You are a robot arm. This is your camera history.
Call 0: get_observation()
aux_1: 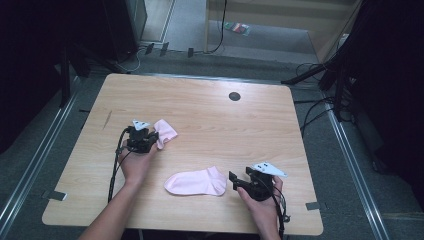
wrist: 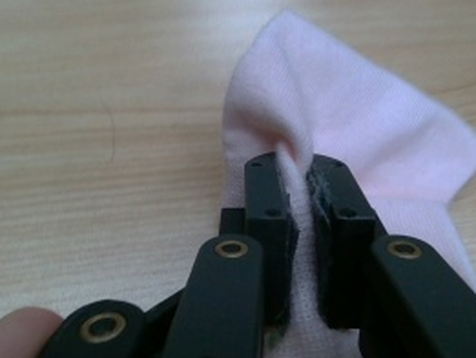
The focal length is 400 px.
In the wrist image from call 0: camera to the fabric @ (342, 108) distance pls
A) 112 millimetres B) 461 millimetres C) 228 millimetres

A

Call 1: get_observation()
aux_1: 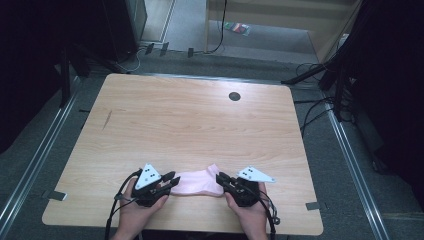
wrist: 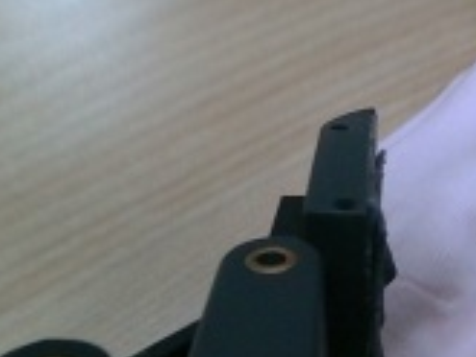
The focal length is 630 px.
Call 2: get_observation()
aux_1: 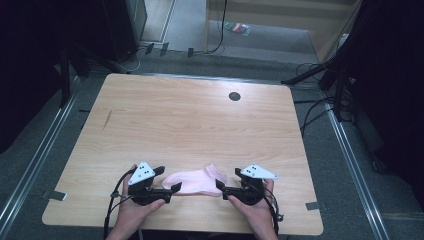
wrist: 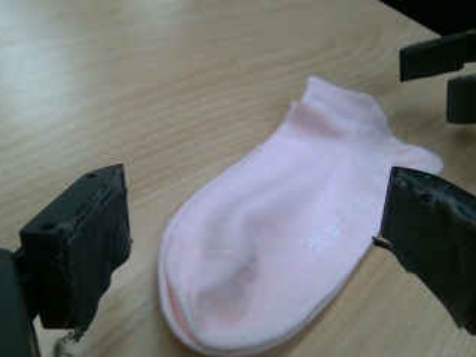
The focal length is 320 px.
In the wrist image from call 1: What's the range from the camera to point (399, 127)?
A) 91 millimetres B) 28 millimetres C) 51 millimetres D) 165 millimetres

D

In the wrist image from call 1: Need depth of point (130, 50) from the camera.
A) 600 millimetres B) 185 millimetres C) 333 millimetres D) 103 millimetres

B

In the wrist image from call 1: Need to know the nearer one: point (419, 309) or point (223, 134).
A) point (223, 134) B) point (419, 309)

B

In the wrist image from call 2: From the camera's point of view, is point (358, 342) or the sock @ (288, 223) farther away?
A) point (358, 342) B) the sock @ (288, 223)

B

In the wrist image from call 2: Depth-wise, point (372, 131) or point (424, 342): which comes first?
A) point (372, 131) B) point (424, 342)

B

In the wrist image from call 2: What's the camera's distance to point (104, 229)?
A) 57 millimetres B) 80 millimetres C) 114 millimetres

B

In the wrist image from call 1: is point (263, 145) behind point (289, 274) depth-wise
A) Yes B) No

A

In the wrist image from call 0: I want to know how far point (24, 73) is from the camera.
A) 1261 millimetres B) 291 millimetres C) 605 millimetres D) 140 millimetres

D

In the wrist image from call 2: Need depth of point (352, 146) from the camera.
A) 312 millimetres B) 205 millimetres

B

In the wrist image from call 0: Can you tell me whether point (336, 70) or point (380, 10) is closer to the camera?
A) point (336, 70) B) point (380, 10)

A

